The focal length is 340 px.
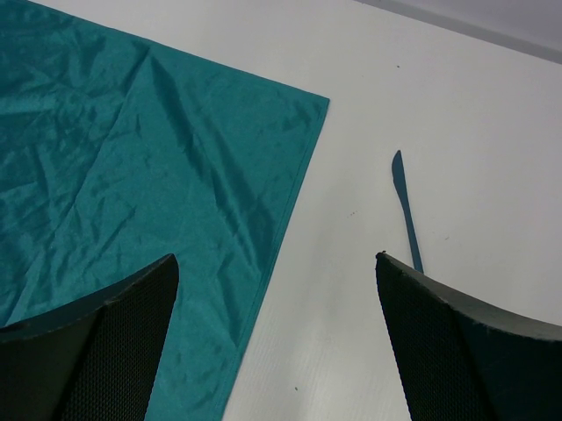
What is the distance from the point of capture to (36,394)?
6.2 centimetres

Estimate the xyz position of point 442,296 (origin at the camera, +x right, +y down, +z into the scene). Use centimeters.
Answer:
(4.4, 2.3, 9.1)

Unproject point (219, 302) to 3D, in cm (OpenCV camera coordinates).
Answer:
(-6.2, 9.4, 35.3)

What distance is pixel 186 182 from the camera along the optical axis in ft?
1.26

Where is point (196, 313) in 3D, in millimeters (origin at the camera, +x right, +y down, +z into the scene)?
(-85, 105, 350)

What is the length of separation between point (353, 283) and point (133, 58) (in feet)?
1.23

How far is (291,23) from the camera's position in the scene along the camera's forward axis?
1.435ft

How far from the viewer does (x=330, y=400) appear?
1.091ft

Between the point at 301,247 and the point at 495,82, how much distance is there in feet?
1.04

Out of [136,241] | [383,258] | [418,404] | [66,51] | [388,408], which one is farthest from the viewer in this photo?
[66,51]

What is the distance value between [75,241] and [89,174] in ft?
0.25

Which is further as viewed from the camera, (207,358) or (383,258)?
(207,358)

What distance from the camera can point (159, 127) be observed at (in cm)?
40.0

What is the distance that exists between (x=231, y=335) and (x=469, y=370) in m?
0.30

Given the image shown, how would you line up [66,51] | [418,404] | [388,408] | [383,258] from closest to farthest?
1. [418,404]
2. [383,258]
3. [388,408]
4. [66,51]

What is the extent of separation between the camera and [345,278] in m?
0.36

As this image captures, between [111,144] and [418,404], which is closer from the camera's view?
[418,404]

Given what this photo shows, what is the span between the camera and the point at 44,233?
370 mm

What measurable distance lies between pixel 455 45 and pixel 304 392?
0.45 meters

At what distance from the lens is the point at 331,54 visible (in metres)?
0.43

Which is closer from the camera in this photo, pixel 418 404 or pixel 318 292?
pixel 418 404

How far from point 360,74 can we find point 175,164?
248 mm

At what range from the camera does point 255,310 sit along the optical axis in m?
0.35
